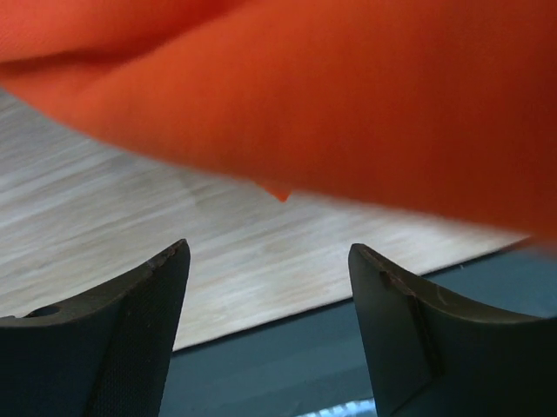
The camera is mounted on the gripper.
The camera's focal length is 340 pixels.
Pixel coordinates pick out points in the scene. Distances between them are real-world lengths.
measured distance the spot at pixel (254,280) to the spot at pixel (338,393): 0.13 m
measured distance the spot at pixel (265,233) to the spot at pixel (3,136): 0.12 m
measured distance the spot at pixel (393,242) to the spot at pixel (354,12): 0.12 m
